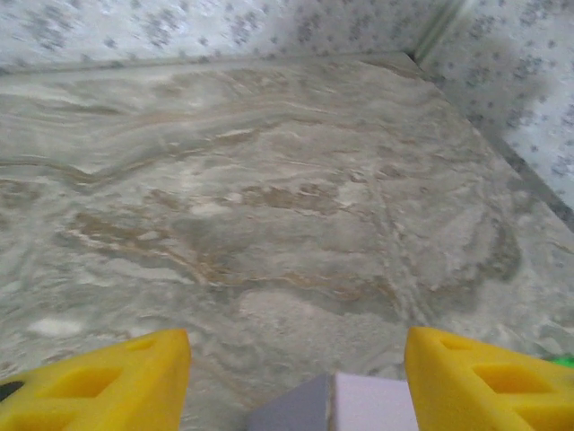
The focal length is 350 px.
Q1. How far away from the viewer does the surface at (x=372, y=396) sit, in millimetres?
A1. 159 mm

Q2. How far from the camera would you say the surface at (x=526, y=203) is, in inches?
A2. 21.9 in

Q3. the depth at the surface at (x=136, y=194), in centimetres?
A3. 33.0 cm

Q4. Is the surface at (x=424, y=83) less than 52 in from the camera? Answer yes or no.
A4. yes

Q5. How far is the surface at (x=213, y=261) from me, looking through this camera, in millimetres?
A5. 320 mm

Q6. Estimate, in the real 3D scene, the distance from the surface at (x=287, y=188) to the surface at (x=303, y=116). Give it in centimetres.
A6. 13.2 cm

